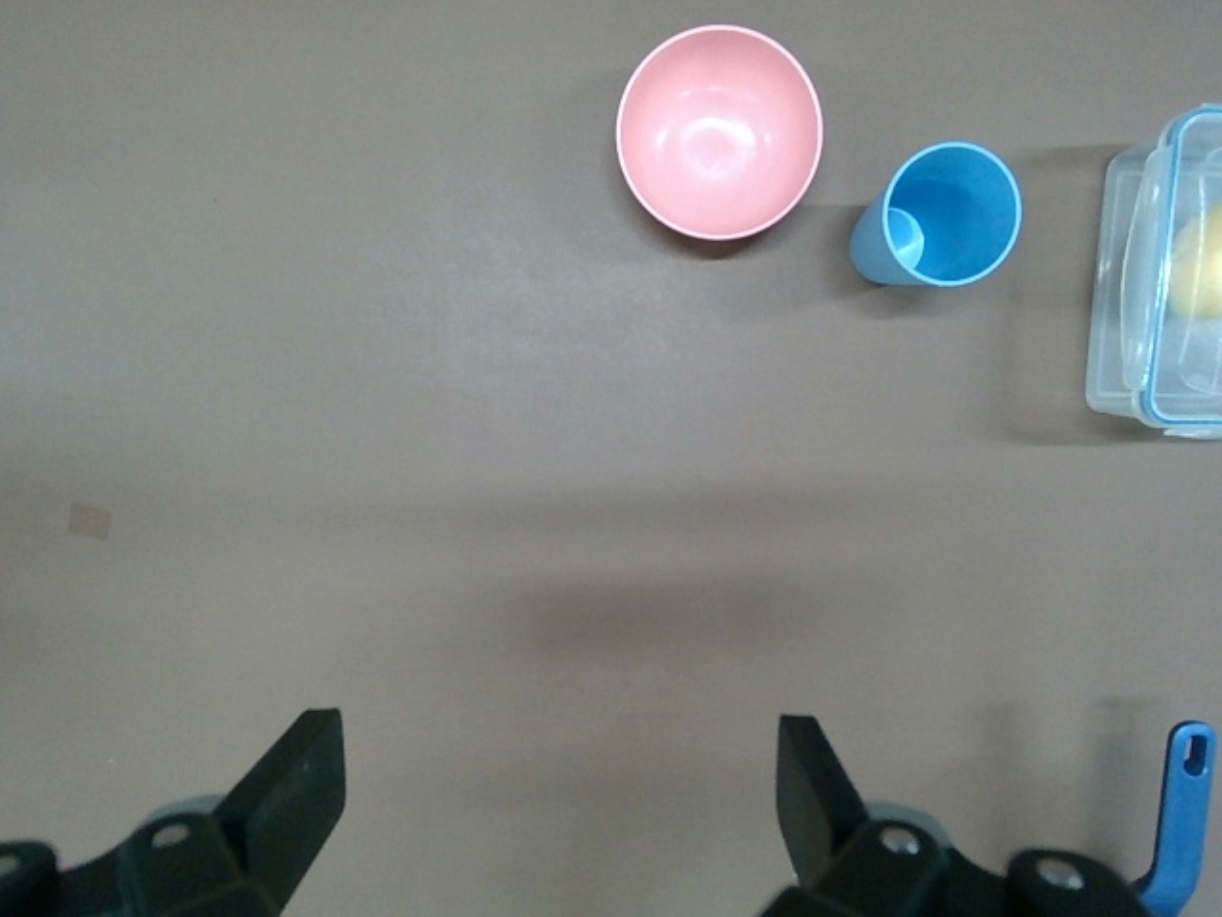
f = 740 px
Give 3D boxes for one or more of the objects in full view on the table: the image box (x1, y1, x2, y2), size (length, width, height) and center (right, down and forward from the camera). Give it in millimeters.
- blue plastic cup: [850, 141, 1022, 287], [83, 81, 102], [204, -153, 487] mm
- pink bowl: [617, 25, 823, 241], [134, 128, 45], [72, -219, 508] mm

